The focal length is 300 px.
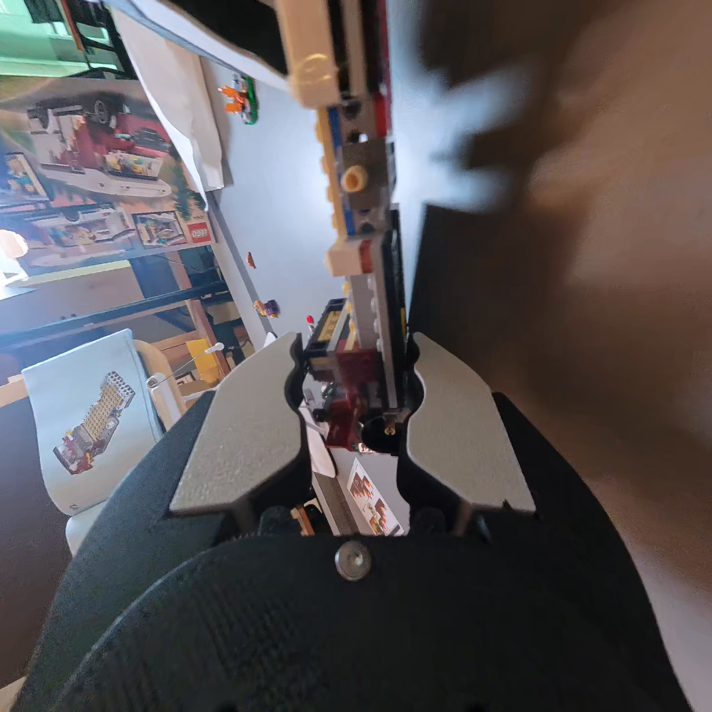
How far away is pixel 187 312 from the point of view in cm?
207.1

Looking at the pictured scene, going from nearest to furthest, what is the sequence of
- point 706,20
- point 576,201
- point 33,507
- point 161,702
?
1. point 161,702
2. point 706,20
3. point 576,201
4. point 33,507

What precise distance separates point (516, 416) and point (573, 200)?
0.065 meters

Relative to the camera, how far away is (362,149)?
0.256 feet

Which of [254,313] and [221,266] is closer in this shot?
[254,313]

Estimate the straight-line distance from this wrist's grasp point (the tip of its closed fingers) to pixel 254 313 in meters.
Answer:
0.386

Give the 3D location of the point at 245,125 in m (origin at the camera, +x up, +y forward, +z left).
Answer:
(0.200, 0.259, 0.096)

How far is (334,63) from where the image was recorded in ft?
0.206

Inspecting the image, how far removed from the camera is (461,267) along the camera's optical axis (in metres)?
0.128

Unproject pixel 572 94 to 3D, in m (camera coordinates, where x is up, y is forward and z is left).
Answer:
(0.070, 0.080, -0.058)

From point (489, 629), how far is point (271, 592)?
3.2 centimetres

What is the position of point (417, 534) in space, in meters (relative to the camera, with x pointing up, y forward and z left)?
(-0.033, 0.056, -0.012)

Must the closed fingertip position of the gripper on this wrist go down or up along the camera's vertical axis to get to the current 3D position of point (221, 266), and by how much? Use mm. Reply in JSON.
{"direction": "up", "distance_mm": 166}

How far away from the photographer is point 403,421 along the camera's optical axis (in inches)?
4.83

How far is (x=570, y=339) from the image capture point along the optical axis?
10.2 cm

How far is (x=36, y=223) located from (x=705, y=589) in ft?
2.224

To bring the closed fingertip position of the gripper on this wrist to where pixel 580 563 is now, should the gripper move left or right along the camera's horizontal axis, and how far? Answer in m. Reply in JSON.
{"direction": "right", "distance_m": 0.041}

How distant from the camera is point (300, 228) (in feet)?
0.796

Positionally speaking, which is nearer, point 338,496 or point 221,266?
point 338,496

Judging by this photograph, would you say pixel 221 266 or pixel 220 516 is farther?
pixel 221 266

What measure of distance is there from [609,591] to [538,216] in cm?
9.8

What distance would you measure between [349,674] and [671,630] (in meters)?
0.145

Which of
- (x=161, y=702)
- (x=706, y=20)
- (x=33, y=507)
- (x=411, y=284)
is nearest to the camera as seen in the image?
(x=161, y=702)

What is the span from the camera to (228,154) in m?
0.319

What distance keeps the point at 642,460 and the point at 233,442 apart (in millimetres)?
126

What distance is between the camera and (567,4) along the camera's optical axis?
0.246 ft

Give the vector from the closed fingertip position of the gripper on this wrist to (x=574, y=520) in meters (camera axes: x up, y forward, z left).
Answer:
(-0.042, -0.084, -0.044)
